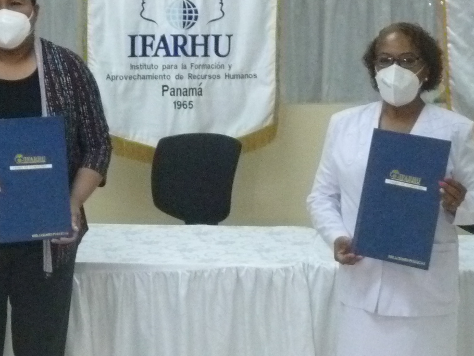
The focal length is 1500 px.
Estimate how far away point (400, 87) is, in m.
4.317
